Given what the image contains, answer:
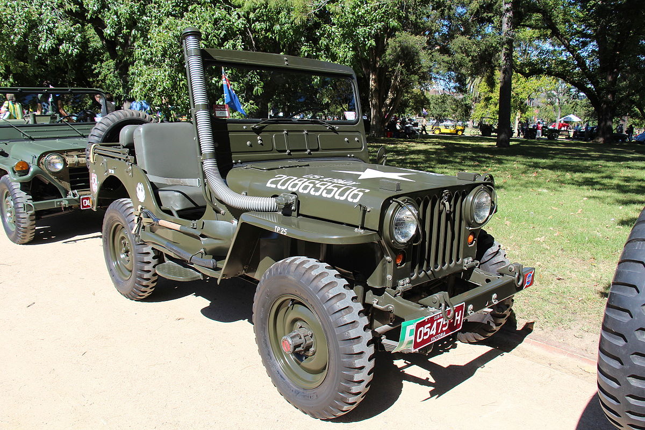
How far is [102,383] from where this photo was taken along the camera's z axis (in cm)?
326

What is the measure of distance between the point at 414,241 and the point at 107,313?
3.09m

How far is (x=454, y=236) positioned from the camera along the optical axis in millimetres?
3199

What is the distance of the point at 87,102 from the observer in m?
8.55

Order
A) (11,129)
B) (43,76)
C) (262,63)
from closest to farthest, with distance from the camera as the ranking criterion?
(262,63) → (11,129) → (43,76)

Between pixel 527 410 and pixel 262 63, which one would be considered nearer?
pixel 527 410

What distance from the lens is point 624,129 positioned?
178 feet

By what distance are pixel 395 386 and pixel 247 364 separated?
1097 millimetres

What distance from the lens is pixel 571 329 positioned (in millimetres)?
3893

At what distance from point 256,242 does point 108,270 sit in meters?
2.45

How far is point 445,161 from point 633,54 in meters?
18.4

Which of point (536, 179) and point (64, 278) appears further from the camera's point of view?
point (536, 179)

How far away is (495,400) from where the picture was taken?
308 centimetres

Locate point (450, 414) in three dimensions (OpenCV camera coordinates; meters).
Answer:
(0.79, 1.24, 2.94)

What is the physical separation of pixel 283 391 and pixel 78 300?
2.71 metres

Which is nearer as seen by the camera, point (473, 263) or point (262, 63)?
point (473, 263)

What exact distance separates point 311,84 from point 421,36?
16196mm

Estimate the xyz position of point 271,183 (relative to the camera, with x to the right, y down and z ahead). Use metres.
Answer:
(-0.38, -0.23, 3.46)

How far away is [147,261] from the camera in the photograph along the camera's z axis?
4.43 m

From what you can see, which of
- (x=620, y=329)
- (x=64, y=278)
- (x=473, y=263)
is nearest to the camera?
(x=620, y=329)

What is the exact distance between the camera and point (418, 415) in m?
2.93

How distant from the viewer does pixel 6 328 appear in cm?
405

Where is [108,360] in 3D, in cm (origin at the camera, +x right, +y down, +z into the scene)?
(-162, 110, 357)
